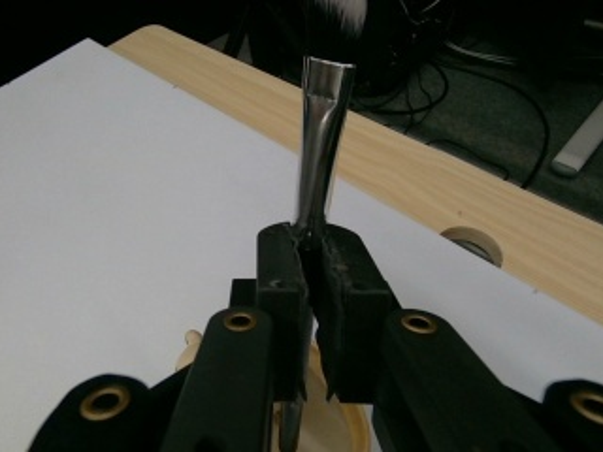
If I'm looking through this camera, how far away is the point at (138, 144)? Answer in m. A rough figure will do. Answer in JSON.
Answer: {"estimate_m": 0.40}
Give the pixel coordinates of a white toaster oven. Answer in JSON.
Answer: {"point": null}
Locate the brush and estimate the distance from the camera (m). Answer in JSON.
Answer: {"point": [323, 151], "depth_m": 0.09}
